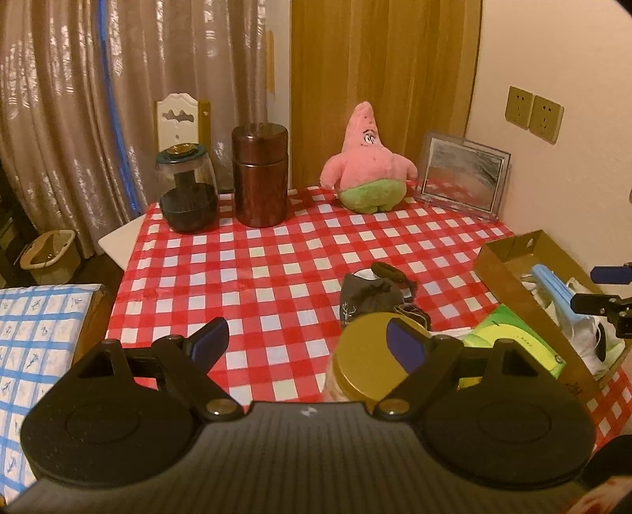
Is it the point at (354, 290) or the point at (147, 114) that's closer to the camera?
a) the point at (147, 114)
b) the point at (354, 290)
b

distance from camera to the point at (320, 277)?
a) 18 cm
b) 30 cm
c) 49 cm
c

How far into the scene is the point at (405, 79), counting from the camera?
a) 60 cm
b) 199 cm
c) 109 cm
a

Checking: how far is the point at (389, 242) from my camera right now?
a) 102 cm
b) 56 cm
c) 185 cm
b

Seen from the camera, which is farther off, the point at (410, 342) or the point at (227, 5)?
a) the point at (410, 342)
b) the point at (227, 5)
b

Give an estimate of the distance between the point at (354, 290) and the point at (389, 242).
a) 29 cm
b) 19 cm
b

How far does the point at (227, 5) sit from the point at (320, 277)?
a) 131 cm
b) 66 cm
a

